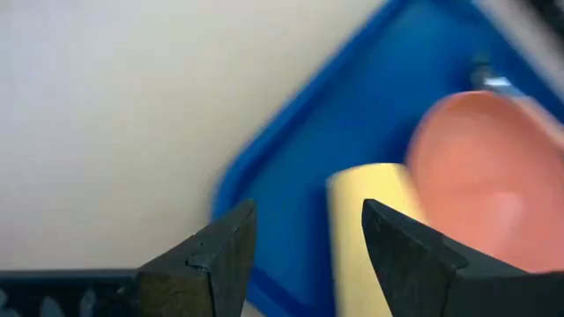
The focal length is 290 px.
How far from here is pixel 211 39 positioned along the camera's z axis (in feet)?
0.901

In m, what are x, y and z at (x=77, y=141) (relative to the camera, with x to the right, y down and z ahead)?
(-0.154, -0.015, 0.210)

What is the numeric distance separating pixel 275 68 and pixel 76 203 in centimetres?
20.8

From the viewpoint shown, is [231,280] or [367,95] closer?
[231,280]

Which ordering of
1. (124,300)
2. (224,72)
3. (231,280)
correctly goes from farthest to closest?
(224,72) > (231,280) > (124,300)

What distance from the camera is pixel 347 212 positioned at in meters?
0.220

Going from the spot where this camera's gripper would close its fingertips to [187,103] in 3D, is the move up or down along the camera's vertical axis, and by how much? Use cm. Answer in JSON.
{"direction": "up", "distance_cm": 7.0}

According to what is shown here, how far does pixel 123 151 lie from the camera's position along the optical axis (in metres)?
0.219

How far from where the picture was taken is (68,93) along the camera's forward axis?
21.6 cm

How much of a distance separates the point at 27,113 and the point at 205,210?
144 millimetres

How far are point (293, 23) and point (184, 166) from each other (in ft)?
0.664

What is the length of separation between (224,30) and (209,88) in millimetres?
68

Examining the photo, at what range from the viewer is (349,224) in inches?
8.49

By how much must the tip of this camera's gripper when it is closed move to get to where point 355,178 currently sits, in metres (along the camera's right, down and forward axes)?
(0.047, -0.006, 0.120)

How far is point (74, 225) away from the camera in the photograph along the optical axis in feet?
0.640

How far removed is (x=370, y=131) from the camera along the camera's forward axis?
0.312 metres

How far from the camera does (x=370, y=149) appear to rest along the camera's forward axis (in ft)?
0.999

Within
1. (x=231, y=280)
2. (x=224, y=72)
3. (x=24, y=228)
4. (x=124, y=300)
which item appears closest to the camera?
(x=124, y=300)

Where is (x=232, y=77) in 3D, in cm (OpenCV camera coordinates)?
(-5.0, -8.1, 27.1)

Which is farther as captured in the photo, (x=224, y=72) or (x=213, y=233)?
(x=224, y=72)

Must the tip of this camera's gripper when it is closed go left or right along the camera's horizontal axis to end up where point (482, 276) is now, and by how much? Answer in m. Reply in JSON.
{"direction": "right", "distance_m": 0.027}

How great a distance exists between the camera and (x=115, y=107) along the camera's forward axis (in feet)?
0.741

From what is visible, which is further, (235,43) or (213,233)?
(235,43)

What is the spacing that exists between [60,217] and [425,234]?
0.739 feet

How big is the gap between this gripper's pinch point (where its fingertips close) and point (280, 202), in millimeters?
145

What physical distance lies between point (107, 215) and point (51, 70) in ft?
0.396

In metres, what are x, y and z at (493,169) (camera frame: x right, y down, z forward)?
(0.251, 0.009, 0.341)
